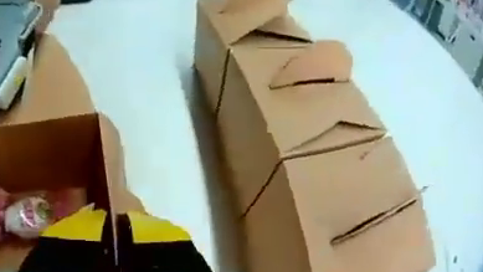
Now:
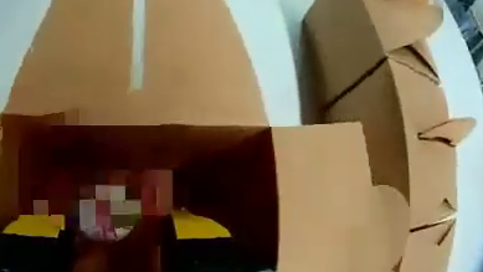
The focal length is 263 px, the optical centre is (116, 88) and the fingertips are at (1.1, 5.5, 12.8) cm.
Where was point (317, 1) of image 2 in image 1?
[195, 43]
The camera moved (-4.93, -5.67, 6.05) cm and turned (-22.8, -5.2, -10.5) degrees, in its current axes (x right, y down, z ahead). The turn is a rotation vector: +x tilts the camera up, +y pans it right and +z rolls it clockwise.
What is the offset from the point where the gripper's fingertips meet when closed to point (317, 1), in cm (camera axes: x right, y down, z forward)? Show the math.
In image 1: (195, 43)
Lens distortion: too large to triangulate
Depth by eye ≈ 17.1 cm
Right of the camera ≈ 17.6 cm
Down from the camera ≈ -7.6 cm
From the fingertips = (right, down, depth) − fingertips = (17.6, -7.6, 17.1) − (1.1, 5.5, 12.8) = (16.5, -13.1, 4.3) cm
Between the fingers? no
